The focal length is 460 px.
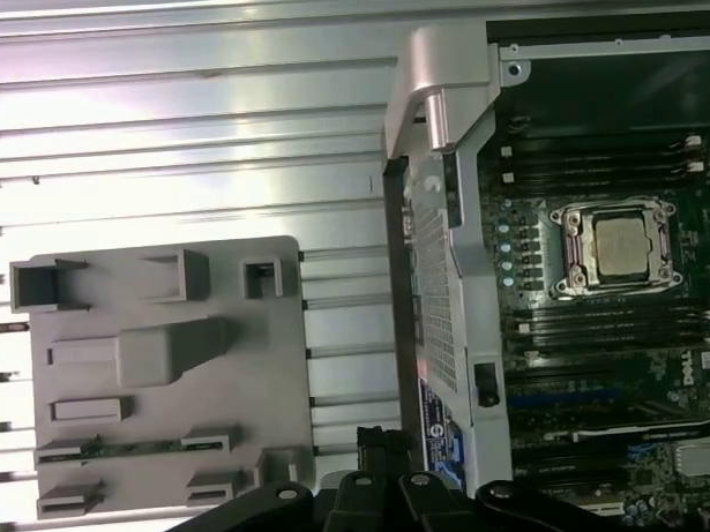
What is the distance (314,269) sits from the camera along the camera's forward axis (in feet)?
1.23

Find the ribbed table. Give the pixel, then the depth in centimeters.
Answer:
(195, 141), 38.0 centimeters

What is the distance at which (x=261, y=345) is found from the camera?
0.36m

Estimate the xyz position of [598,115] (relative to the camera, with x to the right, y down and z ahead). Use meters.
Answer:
(0.177, -0.109, 0.332)

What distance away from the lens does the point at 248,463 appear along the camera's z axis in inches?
14.10

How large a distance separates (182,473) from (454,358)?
25.4 cm

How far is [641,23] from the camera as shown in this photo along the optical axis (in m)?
0.22

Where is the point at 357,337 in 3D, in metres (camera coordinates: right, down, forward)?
(0.002, 0.058, 0.372)

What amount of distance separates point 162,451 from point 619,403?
34.1 centimetres

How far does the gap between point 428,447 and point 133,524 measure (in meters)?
0.24

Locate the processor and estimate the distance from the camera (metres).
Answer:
(619, 244), 0.356 metres

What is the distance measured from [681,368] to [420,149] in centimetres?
27.6

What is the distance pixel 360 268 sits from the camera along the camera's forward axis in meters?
0.38

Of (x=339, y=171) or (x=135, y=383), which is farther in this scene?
(x=339, y=171)

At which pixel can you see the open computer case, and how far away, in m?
(439, 95), 0.218 m

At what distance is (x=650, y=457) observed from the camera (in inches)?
13.95

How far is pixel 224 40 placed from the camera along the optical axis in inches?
15.17

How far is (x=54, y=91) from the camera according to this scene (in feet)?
1.25

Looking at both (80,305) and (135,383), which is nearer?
(135,383)

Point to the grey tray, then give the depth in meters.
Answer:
(283, 372), 0.364 meters

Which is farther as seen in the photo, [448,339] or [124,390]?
[124,390]
